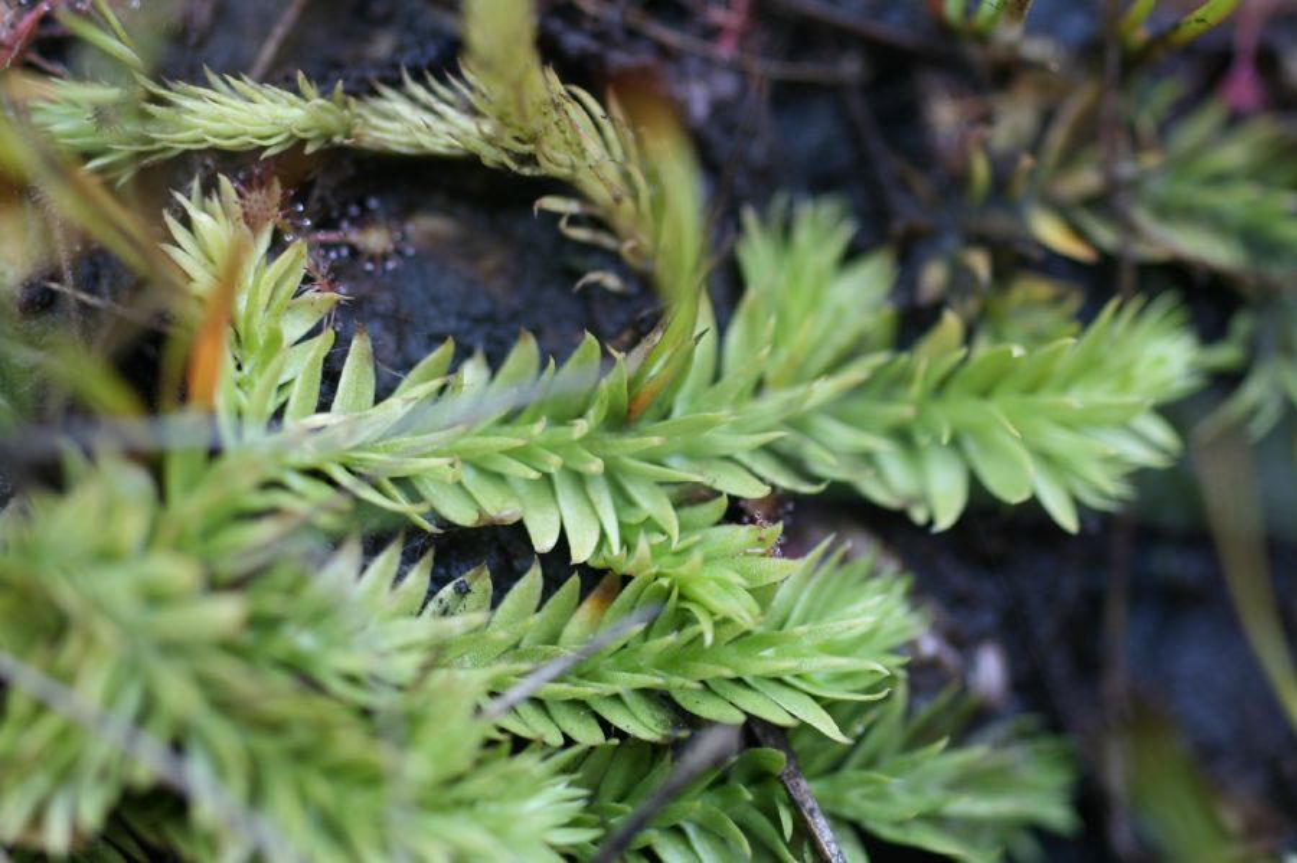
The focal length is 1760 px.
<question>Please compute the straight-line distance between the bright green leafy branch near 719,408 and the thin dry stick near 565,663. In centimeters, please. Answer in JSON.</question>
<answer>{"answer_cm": 2.0}</answer>
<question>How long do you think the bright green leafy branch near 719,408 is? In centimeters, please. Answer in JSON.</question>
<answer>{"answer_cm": 5.5}</answer>
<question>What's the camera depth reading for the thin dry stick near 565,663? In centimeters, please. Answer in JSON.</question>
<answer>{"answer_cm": 8.5}</answer>
